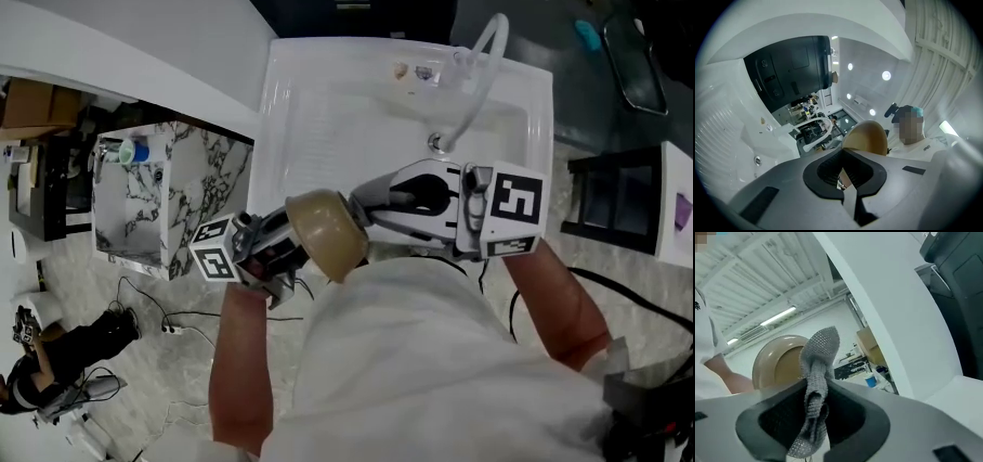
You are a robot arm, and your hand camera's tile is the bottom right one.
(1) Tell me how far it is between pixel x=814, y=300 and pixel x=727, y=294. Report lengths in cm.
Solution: 228.8 cm
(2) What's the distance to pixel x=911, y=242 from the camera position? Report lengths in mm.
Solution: 1125 mm
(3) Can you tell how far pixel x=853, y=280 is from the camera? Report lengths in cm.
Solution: 45.6 cm
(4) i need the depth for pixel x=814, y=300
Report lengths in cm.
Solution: 329.5 cm
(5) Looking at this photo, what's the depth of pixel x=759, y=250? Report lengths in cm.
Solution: 114.4 cm
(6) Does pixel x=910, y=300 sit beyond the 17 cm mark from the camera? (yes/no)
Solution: yes
